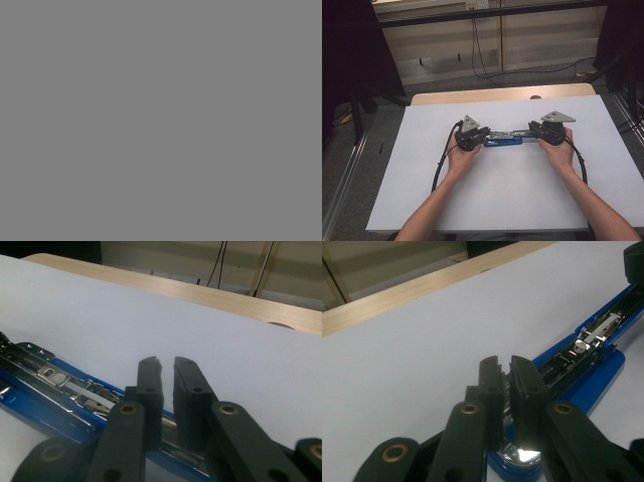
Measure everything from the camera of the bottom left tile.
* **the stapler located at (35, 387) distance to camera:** 14.8 cm.
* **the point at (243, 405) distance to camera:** 17.1 cm.
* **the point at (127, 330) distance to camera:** 23.9 cm.
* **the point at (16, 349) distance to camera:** 16.4 cm.
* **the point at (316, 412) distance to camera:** 16.8 cm.
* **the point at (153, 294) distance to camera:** 30.2 cm.
